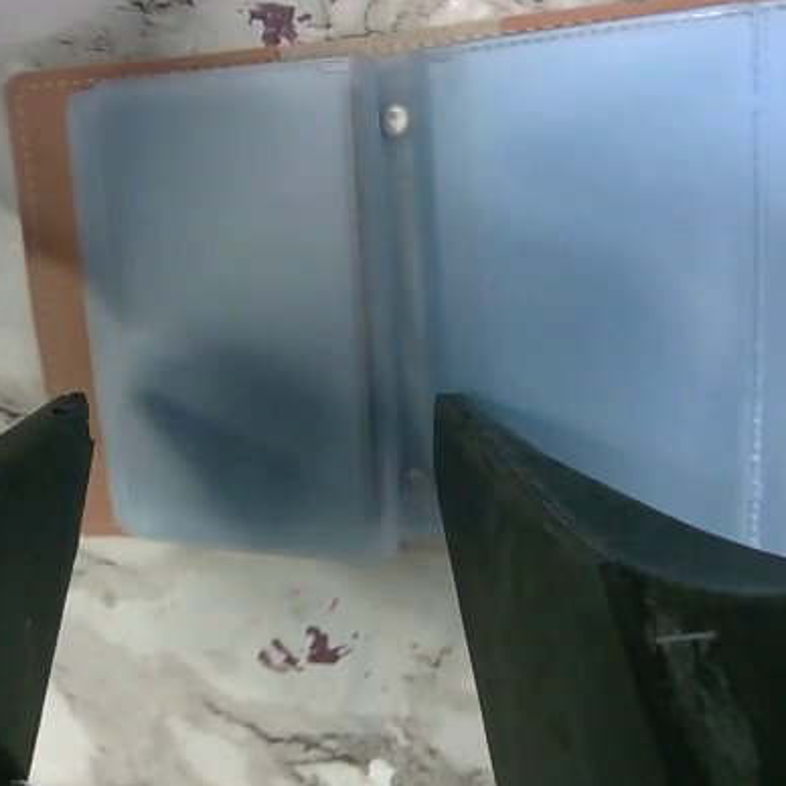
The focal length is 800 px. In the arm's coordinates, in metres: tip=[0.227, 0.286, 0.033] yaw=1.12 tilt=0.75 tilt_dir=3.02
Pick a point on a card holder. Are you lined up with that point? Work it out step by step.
Card holder: pixel (446, 256)
Going straight down, the gripper lands at: (277, 399)
Offset right in the image ≈ 0.033 m
Offset up in the image ≈ 0.030 m
Image right, in the arm's axes = (cos(yaw), sin(yaw)) = (cos(1.12), sin(1.12)) = (0.436, 0.900)
Image up, in the arm's axes = (-sin(yaw), cos(yaw)) = (-0.900, 0.436)
Move = offset right × image right + offset up × image up = 0.033 × (0.436, 0.900) + 0.030 × (-0.900, 0.436) = (-0.013, 0.043) m
Goal = tip + move = (0.227, 0.286) + (-0.013, 0.043) = (0.214, 0.329) m
Distance to move = √((-0.013)² + 0.043²) = 0.045 m
Lined up (within 0.02 m)? 0.045 ≥ 0.02, so no
